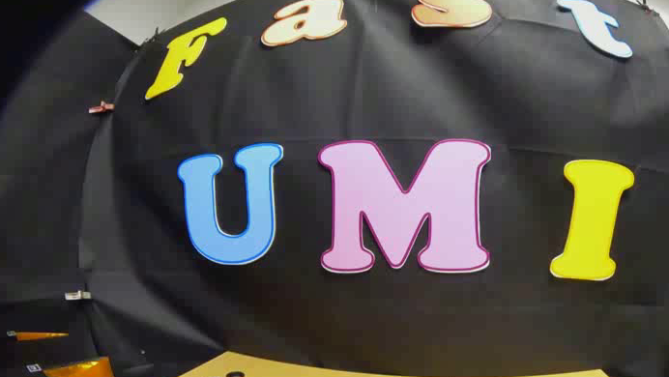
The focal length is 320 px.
extra camera distance the spot at (274, 328) compared to the spot at (547, 225) (m) = 0.231
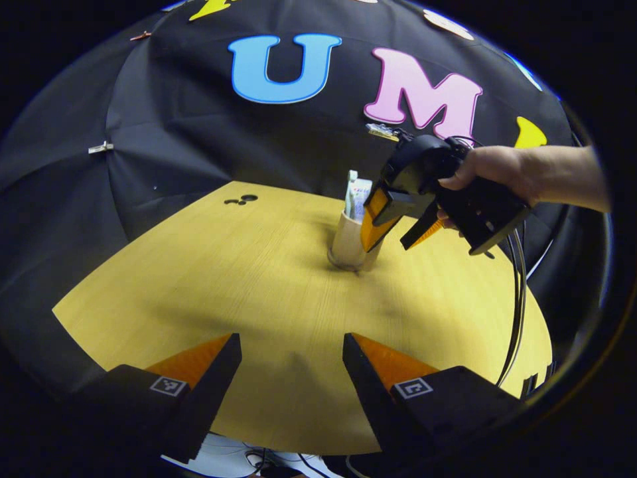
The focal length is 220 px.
extra camera distance the spot at (316, 231) compared to the spot at (294, 344) (m) = 0.272
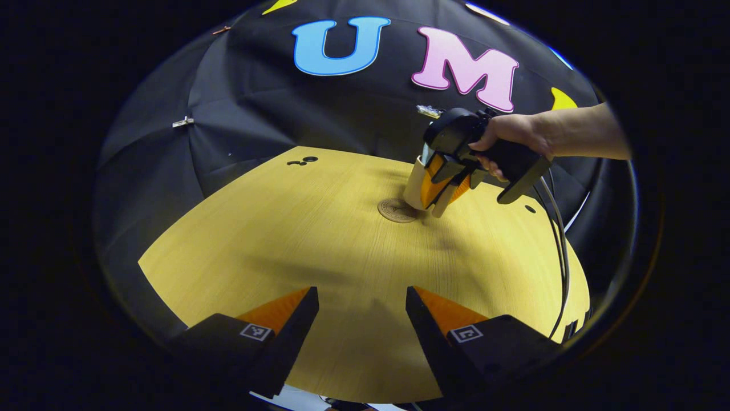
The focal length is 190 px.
extra camera distance the spot at (257, 90) compared to the cup located at (415, 184) (m) = 0.108
